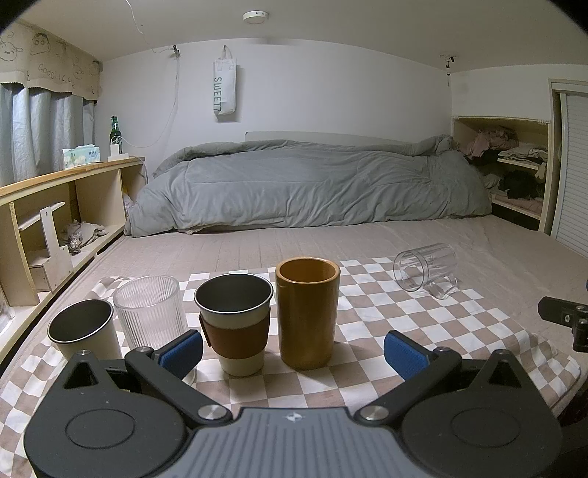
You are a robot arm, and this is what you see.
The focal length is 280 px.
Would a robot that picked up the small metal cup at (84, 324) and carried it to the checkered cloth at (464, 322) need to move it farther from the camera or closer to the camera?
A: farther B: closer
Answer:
A
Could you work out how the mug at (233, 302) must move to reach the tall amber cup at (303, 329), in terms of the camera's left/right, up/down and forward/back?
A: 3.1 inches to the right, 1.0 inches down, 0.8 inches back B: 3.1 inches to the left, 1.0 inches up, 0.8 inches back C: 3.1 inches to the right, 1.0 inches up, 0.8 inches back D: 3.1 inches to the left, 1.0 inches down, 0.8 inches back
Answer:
A
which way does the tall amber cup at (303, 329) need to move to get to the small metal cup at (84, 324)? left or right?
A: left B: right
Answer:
A
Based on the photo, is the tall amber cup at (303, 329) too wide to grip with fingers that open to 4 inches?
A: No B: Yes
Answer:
A
